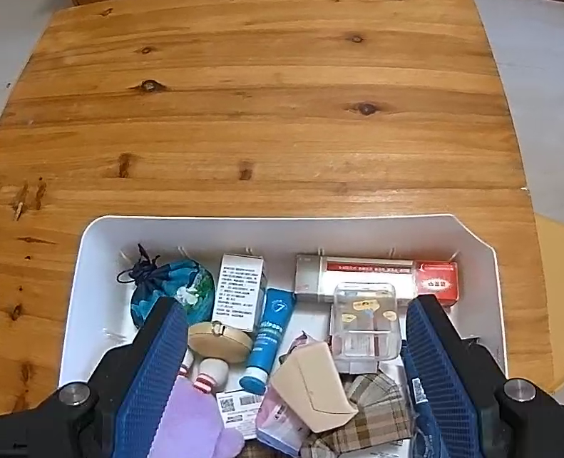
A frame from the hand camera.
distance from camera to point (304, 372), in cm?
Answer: 29.2 centimetres
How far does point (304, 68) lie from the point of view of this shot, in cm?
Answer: 49.1 centimetres
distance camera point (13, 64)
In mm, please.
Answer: 1532 millimetres
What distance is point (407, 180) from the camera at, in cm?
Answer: 41.9 centimetres
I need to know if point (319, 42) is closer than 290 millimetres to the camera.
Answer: no
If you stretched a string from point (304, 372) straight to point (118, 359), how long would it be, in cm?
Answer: 21.8 centimetres
